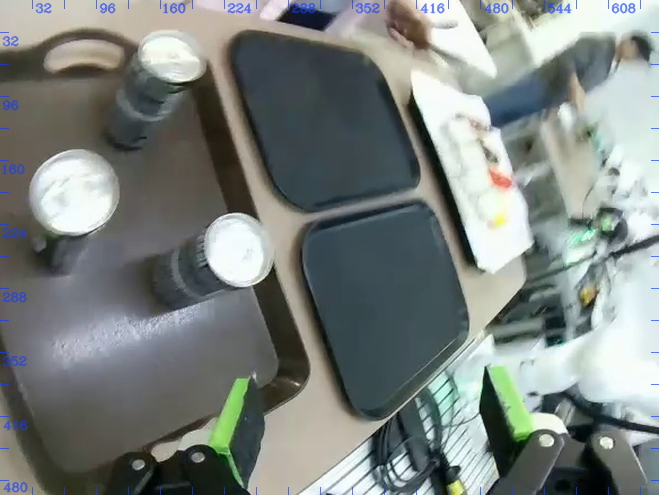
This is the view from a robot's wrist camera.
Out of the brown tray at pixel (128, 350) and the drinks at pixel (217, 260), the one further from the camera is the brown tray.
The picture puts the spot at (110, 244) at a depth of 0.32 m.
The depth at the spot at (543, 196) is 2.40 m.
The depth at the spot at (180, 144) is 0.40 m.
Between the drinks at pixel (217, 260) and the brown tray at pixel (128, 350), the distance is 0.13 m.
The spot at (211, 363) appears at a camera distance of 0.36 m.
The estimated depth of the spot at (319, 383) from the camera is 0.45 m.
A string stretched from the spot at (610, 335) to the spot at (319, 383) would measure 0.69 m.
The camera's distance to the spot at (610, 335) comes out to 0.73 m.
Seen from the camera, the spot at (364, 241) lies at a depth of 0.56 m.
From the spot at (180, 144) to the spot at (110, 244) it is 0.13 m.
